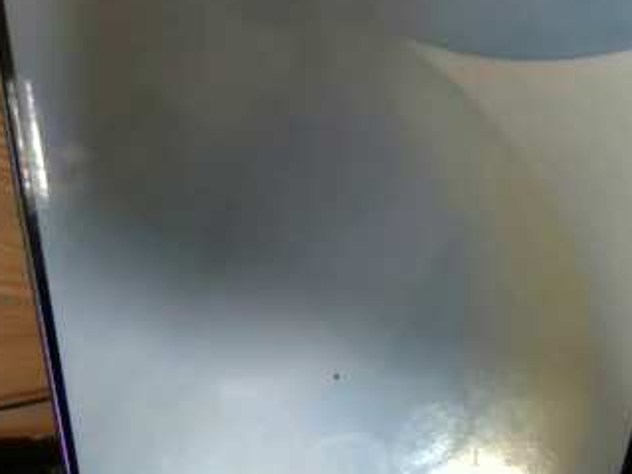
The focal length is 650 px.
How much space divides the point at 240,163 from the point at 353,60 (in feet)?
0.052

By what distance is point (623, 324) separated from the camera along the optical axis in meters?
0.073

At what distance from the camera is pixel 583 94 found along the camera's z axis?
65 mm

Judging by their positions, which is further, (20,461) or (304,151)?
(20,461)

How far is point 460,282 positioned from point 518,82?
0.022 meters

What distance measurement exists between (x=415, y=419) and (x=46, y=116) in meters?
0.054

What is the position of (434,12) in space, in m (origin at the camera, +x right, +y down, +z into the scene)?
(0.012, -0.022, 0.064)

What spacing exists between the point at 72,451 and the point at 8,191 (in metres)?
0.121

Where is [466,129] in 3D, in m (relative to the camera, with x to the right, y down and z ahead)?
(0.016, -0.011, 0.068)

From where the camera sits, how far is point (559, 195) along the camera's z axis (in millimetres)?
69

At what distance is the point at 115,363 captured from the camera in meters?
0.079

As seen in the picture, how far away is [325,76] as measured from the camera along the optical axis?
0.067m

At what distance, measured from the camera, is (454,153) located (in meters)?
0.068

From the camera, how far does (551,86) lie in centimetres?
6.6

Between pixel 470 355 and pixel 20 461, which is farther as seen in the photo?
pixel 20 461

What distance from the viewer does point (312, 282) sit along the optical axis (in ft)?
0.243

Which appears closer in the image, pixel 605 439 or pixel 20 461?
pixel 605 439

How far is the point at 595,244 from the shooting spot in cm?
7.0

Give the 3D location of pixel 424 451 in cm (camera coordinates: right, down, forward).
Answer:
(1.4, 2.7, 7.9)

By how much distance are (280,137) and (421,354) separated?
3.0cm
